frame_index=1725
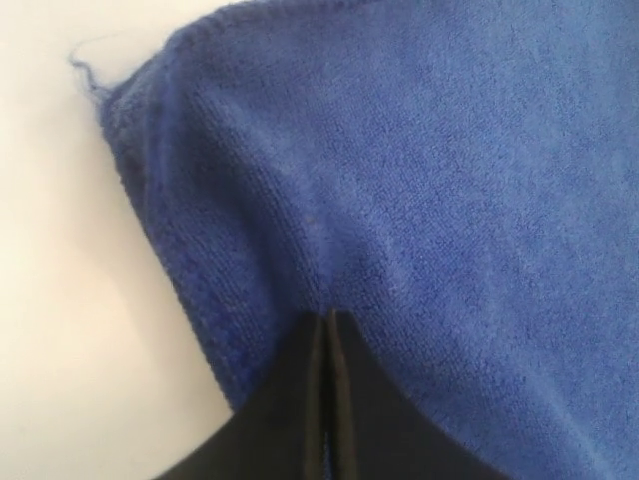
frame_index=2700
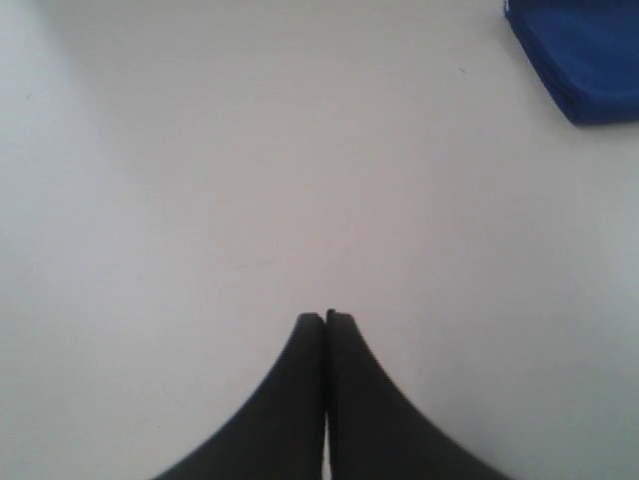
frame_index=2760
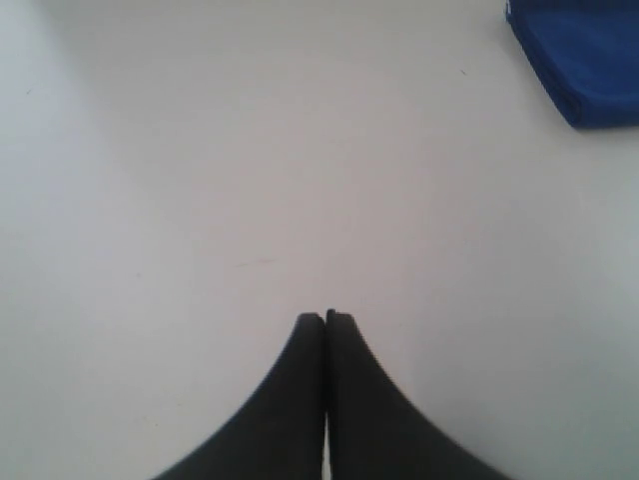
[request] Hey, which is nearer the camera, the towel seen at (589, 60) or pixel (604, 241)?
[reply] pixel (604, 241)
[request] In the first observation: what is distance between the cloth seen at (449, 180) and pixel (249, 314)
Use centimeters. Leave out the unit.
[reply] 7.7
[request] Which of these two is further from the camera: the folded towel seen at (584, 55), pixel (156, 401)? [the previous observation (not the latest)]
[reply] folded towel seen at (584, 55)
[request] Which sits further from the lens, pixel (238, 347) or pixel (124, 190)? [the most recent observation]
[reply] pixel (124, 190)
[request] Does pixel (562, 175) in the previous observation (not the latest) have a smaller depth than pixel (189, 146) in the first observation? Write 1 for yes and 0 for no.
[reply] 0
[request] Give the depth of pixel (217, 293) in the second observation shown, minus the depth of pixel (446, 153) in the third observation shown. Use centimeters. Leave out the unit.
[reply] -6.1
